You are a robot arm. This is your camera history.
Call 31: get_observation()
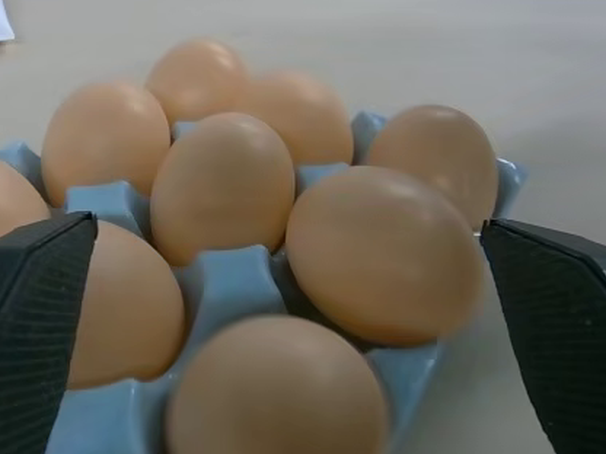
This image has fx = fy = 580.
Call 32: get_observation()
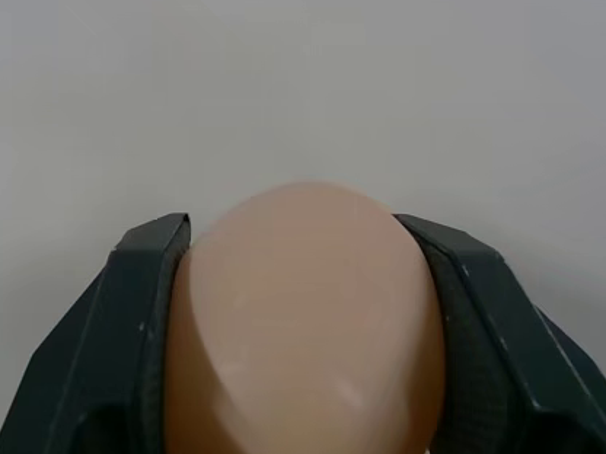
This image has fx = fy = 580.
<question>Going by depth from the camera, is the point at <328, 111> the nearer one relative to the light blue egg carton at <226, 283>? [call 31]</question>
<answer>no</answer>
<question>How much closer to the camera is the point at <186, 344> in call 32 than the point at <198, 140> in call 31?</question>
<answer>8.8 centimeters</answer>
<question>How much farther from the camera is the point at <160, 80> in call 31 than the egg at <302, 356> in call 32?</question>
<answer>12.7 centimeters</answer>
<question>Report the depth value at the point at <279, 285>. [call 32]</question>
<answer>7.2 centimeters</answer>
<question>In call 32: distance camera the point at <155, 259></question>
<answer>7.1 centimeters</answer>
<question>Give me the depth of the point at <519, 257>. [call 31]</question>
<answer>9.5 centimeters</answer>
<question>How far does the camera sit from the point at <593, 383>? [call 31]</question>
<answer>7.6 centimeters</answer>
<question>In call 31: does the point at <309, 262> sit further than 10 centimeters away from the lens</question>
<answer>yes</answer>
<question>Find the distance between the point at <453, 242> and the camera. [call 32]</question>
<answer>8.2 centimeters</answer>
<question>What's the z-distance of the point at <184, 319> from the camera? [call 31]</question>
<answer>13.4 centimeters</answer>
